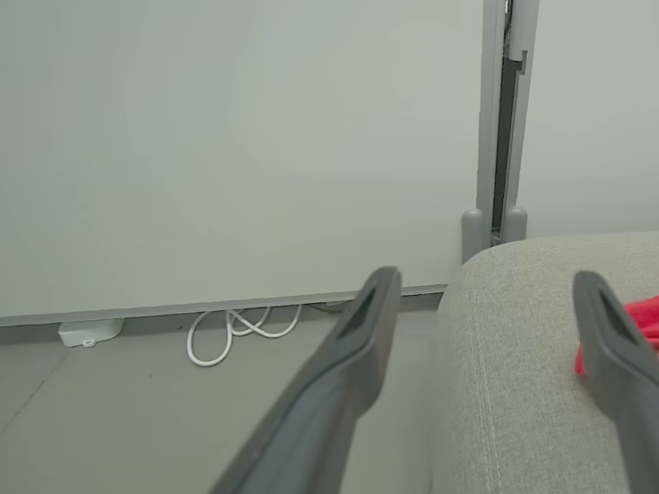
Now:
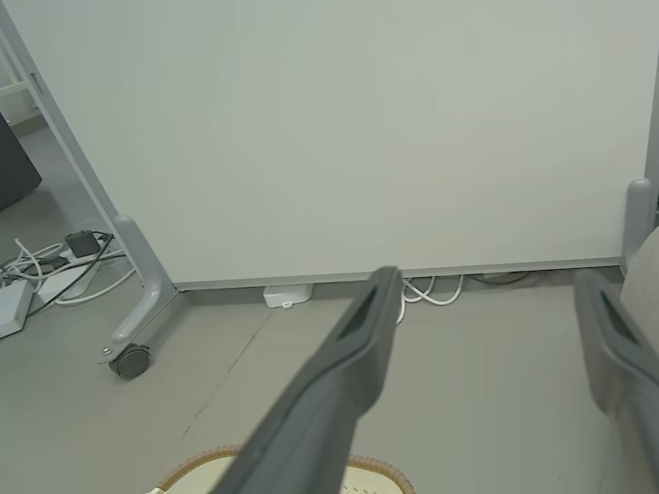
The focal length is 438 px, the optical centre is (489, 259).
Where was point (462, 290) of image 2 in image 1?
[299, 320]
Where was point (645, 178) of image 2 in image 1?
[476, 209]
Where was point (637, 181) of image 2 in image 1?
[469, 211]
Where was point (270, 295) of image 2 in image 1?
[67, 332]
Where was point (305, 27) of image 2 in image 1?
[91, 36]
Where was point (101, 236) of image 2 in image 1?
out of view
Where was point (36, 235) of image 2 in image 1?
out of view
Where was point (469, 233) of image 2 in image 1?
[301, 261]
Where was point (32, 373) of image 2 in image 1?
out of view
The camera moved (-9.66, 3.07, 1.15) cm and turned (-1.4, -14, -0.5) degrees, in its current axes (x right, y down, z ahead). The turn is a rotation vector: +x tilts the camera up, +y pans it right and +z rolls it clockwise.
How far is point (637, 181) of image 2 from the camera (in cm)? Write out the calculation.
In image 1: (469, 211)
Lens distortion: small
Without the rotation = (469, 211) rotated by (1.4, 14, 0.5) degrees = (578, 199)
Shift in x = 578 - 637 = -59 px
Pixels from centre = 578 - 489 = 89 px
Depth = (focal length * move right - pixels from centre * move ahead) / shift = (438 * (-9.66) - 89 * 1.15) / (-59) = (-4231.08 - 102.35) / (-59) = -4333.43 / (-59) = 73.4 cm
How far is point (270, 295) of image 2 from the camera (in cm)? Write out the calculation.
In image 1: (67, 332)
Lens distortion: too large to triangulate
Depth by eye ~ 92.1 cm
